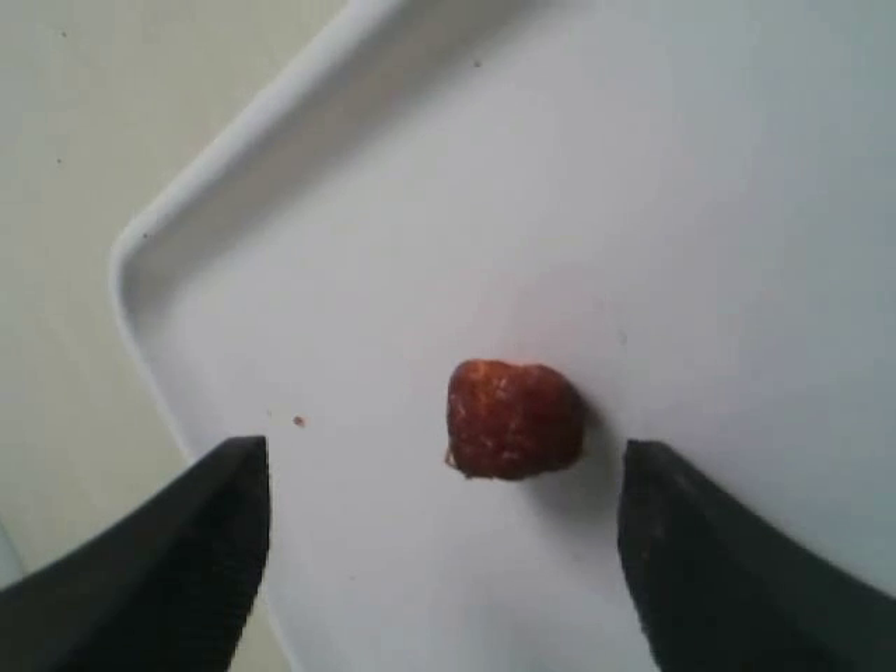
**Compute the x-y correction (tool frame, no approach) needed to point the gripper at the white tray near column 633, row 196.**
0.029 m to the right / 0.049 m up.

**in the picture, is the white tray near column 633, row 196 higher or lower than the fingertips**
Higher.

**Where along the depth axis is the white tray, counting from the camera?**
0.111 m.

